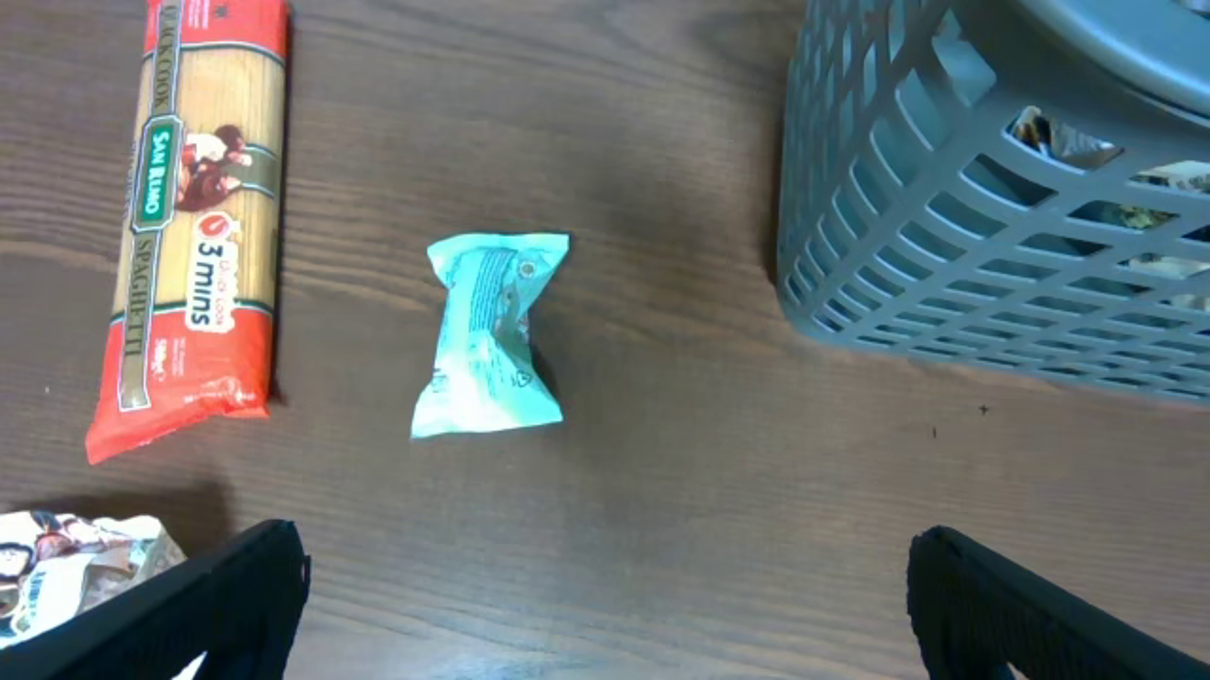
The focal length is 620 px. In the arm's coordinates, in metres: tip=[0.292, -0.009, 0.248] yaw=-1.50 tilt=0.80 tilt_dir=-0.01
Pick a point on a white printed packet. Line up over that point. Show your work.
White printed packet: at (484, 395)
Spot straight below the gripper: (567, 558)
Error right in the picture ~ -0.046 m
Error up in the picture ~ 0.080 m
Picture right, in the arm's axes = (cos(yaw), sin(yaw)) = (cos(-1.50), sin(-1.50)) = (0.071, -0.997)
Picture up, in the arm's axes = (-sin(yaw), cos(yaw)) = (0.997, 0.071)
Move = error right * picture right + error up * picture up = -0.046 * (0.071, -0.997) + 0.080 * (0.997, 0.071) = (0.076, 0.052) m
Target = tip + move = (0.292, -0.009) + (0.076, 0.052) = (0.368, 0.043) m
Length of the move = sqrt(0.076**2 + 0.052**2) = 0.092 m
Lined up to begin with (within 0.02 m)? 0.092 >= 0.02, so no
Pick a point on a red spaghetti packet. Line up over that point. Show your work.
Red spaghetti packet: at (191, 322)
Spot straight below the gripper: (567, 558)
Error right in the picture ~ -0.208 m
Error up in the picture ~ 0.119 m
Picture right, in the arm's axes = (cos(yaw), sin(yaw)) = (cos(-1.50), sin(-1.50)) = (0.071, -0.997)
Picture up, in the arm's axes = (-sin(yaw), cos(yaw)) = (0.997, 0.071)
Move = error right * picture right + error up * picture up = -0.208 * (0.071, -0.997) + 0.119 * (0.997, 0.071) = (0.104, 0.216) m
Target = tip + move = (0.292, -0.009) + (0.104, 0.216) = (0.396, 0.207) m
Length of the move = sqrt(0.104**2 + 0.216**2) = 0.240 m
Lined up to begin with (within 0.02 m)? 0.240 >= 0.02, so no
